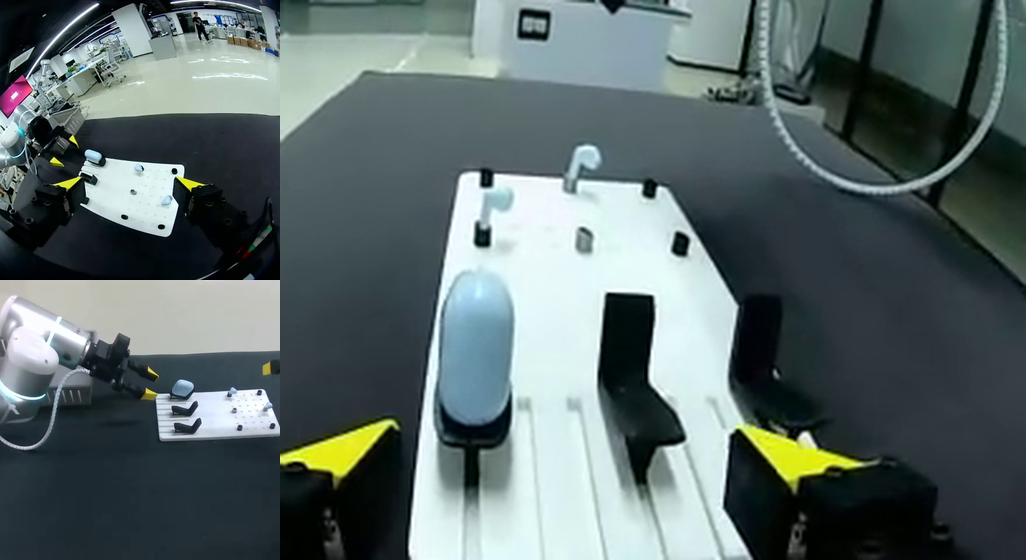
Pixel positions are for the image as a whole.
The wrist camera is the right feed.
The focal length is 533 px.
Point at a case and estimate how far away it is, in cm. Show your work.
Location: (477, 349)
Edges: (471, 447), (478, 268)
Size in pixels = √((478 − 471)² + (447 − 268)²) = 179 px
Real size ≈ 5.8 cm
Depth = focal length × real size / size in pixels = 533 × 5.8 / 179 = 17.3 cm
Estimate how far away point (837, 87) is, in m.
3.613
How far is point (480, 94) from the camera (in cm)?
63.4
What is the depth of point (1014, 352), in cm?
27.4
